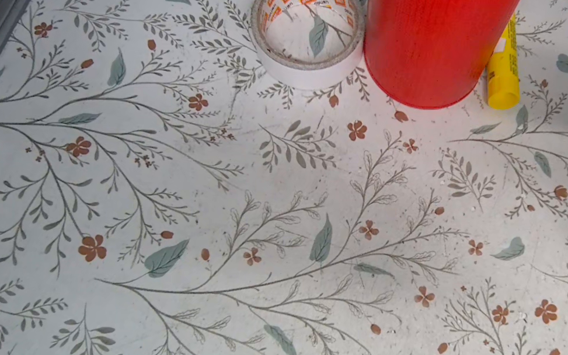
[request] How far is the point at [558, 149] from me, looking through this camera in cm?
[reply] The point at [558, 149] sits 29.6 centimetres from the camera.
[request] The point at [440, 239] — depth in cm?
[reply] The distance from the camera to the point at [440, 239] is 28.1 centimetres.
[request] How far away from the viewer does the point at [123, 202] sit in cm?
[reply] The point at [123, 202] sits 32.5 centimetres from the camera.
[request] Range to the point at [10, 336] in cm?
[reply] Along the camera's viewing axis, the point at [10, 336] is 29.7 centimetres out.
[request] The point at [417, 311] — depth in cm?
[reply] From the lens, the point at [417, 311] is about 26.3 centimetres away.
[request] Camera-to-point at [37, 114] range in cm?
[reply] In this image, the depth of the point at [37, 114] is roughly 36.1 centimetres.
